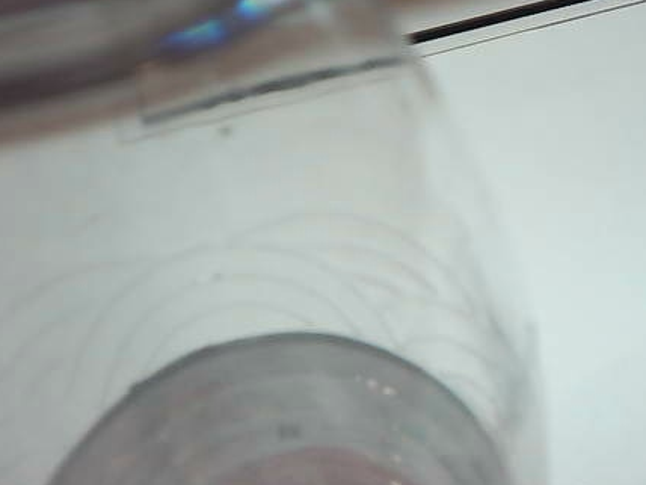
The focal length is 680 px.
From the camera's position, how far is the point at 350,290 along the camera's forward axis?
0.283 metres

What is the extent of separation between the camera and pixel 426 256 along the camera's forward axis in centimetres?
29.1

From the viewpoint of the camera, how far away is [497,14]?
431mm

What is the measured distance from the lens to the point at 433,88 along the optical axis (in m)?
0.380

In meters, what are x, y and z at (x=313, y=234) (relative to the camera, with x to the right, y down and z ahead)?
(-0.004, -0.003, 0.306)

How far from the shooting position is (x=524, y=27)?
0.417 metres

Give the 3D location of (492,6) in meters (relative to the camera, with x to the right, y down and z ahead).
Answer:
(0.109, -0.152, 0.439)

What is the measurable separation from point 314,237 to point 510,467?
0.131 m

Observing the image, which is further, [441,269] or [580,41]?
[580,41]

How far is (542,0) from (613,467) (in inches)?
12.67

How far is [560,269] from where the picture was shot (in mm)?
278

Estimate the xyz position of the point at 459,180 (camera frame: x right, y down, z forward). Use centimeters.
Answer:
(6.5, -3.0, 32.4)

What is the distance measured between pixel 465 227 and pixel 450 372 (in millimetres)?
77

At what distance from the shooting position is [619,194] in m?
0.306

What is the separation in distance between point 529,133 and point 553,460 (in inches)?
7.05

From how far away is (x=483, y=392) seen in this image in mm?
241

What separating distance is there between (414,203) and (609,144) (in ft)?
0.343

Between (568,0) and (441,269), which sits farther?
(568,0)

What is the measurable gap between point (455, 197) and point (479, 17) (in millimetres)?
172

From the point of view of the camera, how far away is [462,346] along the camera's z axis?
0.256 metres
